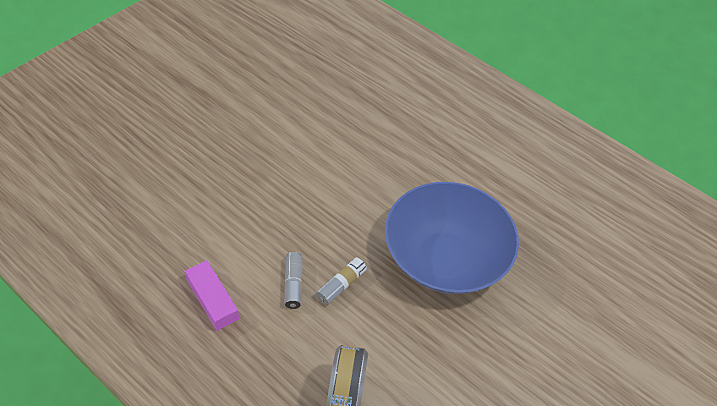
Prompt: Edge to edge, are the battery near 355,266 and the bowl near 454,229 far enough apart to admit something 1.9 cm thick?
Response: yes

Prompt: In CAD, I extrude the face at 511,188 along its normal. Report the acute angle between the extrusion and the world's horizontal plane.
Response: 90°

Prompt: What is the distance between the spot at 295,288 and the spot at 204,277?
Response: 11.1 cm

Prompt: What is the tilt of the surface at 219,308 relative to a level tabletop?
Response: 0°

